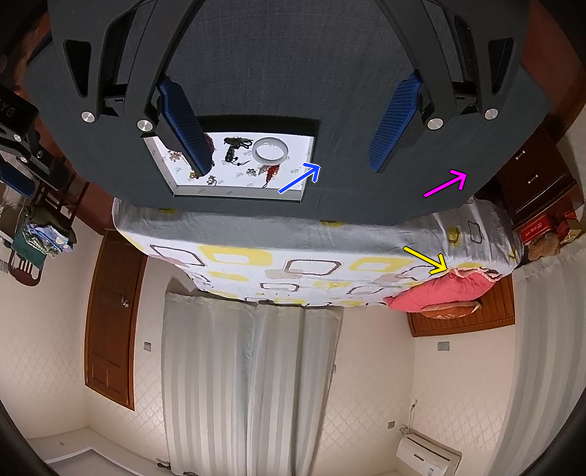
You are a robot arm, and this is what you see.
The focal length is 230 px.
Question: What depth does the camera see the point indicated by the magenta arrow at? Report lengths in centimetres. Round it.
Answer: 42 centimetres

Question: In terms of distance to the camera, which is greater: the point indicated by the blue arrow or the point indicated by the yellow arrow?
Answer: the point indicated by the yellow arrow

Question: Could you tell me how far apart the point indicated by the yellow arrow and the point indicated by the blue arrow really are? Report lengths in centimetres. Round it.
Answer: 88 centimetres

